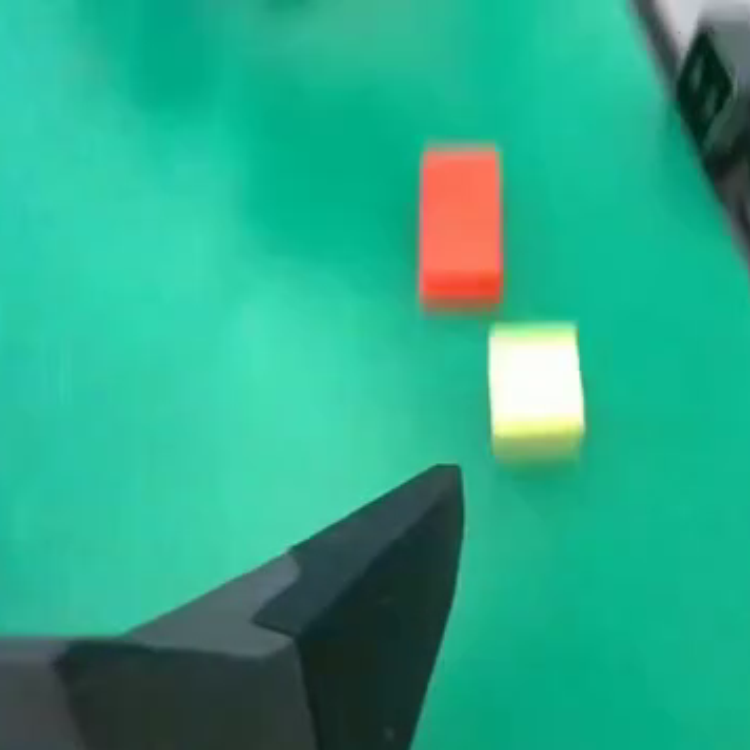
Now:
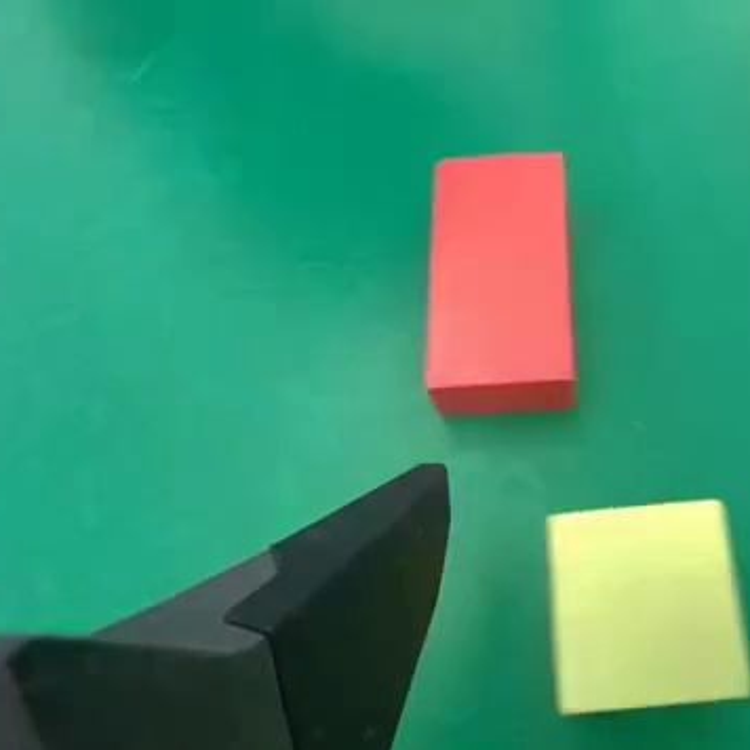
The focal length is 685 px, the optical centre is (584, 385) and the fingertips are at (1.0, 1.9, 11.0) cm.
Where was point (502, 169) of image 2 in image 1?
[462, 160]
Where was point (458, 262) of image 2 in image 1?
[437, 210]
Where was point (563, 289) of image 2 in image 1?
[497, 228]
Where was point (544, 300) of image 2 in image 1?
[486, 233]
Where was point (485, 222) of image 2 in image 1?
[452, 189]
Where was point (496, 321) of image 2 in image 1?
[459, 242]
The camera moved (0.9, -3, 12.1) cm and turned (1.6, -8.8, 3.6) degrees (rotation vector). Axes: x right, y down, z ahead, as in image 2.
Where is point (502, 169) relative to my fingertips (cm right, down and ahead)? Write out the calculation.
Same point in image 1: (462, 160)
Lens distortion: small
Without the rotation = (462, 160) rotated by (-1.6, 8.8, -3.6) degrees = (556, 189)
Shift in x = 556 - 502 = 54 px
Pixels from centre = 556 - 584 = -28 px
Depth = (focal length × move right - pixels from centre × move ahead) / shift = (685 × 0.9 - (-28) × 12.1) / 54 = (616.5 - (-338.8)) / 54 = 955.3 / 54 = 17.7 cm
Right of the camera = (x - centre x) × depth / focal length = (502 - 584) × 17.7 / 685 = -2.1 cm
Down from the camera = (y - centre y) × depth / focal length = (169 - 385) × 17.7 / 685 = -5.6 cm
From the fingertips = (right, down, depth) - fingertips = (-2.1, -5.6, 17.7) - (1.0, 1.9, 11.0) = (-3.1, -7.5, 6.7) cm
Between the fingers? no
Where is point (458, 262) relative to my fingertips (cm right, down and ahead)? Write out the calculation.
Same point in image 1: (437, 210)
Lens distortion: small
Without the rotation = (437, 210) rotated by (-1.6, 8.8, -3.6) degrees = (535, 240)
Shift in x = 535 - 458 = 77 px
Pixels from centre = 535 - 584 = -49 px
Depth = (focal length × move right - pixels from centre × move ahead) / shift = (685 × 0.9 - (-49) × 12.1) / 77 = (616.5 - (-592.9)) / 77 = 1209.4 / 77 = 15.7 cm
Right of the camera = (x - centre x) × depth / focal length = (458 - 584) × 15.7 / 685 = -2.9 cm
Down from the camera = (y - centre y) × depth / focal length = (262 - 385) × 15.7 / 685 = -2.8 cm
From the fingertips = (right, down, depth) - fingertips = (-2.9, -2.8, 15.7) - (1.0, 1.9, 11.0) = (-3.9, -4.7, 4.7) cm
Between the fingers? no
